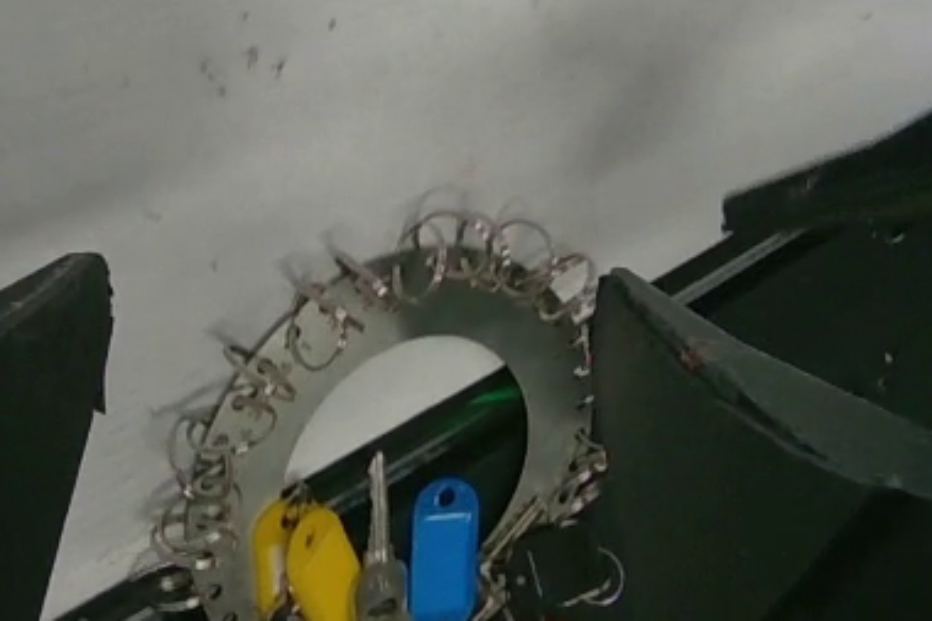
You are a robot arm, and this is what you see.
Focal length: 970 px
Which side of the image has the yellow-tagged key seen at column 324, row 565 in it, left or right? left
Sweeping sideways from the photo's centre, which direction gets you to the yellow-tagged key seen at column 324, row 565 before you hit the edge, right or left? left
